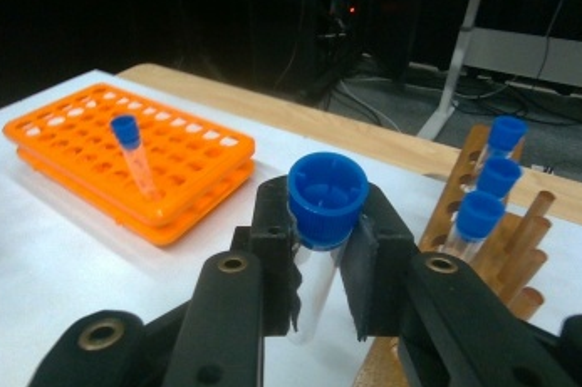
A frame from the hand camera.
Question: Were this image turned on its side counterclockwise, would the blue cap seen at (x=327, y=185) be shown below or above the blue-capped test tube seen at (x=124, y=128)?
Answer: above

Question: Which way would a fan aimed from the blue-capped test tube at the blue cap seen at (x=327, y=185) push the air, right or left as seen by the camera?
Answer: right

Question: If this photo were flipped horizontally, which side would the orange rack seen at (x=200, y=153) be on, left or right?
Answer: right

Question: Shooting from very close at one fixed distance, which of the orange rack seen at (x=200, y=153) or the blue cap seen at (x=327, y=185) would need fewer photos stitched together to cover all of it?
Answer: the blue cap

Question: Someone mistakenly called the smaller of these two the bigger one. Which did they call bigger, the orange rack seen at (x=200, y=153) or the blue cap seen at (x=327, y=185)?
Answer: the blue cap

